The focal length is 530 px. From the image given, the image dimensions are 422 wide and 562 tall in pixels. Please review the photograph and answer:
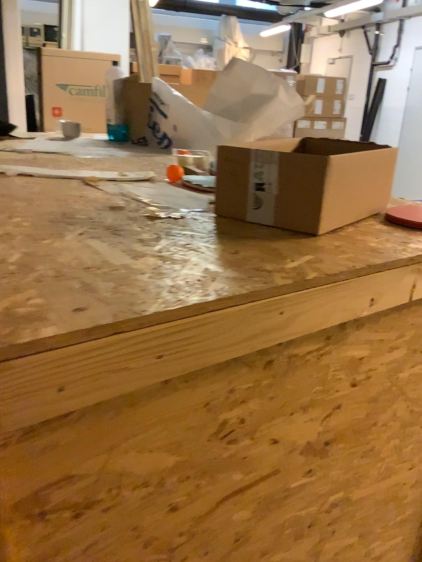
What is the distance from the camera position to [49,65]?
3.99m

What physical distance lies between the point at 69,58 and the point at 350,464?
13.0 ft

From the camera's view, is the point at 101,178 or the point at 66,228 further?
the point at 101,178

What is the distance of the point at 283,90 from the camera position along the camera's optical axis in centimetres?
200

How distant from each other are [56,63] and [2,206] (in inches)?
142

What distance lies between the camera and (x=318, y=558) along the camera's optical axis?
904 mm

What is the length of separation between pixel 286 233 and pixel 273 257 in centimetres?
13

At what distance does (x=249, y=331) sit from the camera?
578 millimetres

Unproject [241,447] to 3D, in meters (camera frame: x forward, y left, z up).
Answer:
(0.67, -0.04, -0.21)

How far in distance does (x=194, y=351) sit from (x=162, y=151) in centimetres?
159

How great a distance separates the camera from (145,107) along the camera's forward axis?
225cm

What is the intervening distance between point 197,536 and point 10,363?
1.29ft

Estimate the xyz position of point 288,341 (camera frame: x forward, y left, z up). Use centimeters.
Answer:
(65, -10, -7)

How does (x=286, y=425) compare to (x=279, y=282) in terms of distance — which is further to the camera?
(x=286, y=425)

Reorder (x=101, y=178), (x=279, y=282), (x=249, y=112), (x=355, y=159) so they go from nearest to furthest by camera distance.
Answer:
1. (x=279, y=282)
2. (x=355, y=159)
3. (x=101, y=178)
4. (x=249, y=112)

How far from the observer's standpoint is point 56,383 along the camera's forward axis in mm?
448

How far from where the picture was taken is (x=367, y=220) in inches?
36.6

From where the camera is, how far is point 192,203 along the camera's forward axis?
3.23 ft

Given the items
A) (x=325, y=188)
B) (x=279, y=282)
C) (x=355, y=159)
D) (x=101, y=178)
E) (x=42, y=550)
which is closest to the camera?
(x=42, y=550)

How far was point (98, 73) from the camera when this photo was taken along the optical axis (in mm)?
4120

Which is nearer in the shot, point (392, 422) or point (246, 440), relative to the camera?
point (246, 440)

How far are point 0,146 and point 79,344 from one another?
143cm

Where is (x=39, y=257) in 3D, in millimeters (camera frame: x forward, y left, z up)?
(622, 203, 28)
